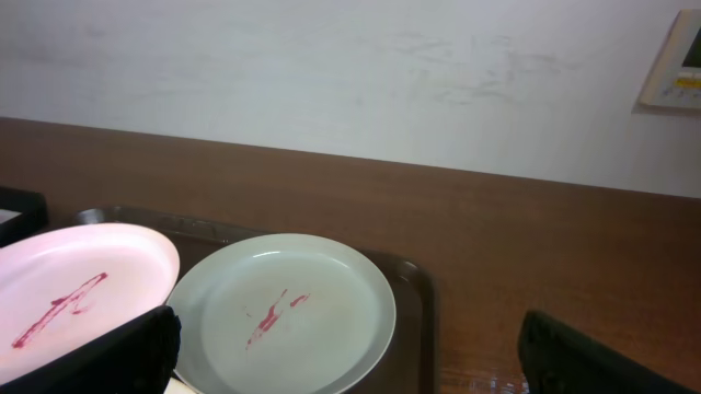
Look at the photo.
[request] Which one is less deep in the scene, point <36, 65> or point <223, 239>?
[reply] point <223, 239>
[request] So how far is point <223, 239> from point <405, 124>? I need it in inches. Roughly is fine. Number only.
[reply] 14
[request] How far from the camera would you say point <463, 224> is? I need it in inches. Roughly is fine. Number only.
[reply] 18
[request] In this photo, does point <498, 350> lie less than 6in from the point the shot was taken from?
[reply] Nope.
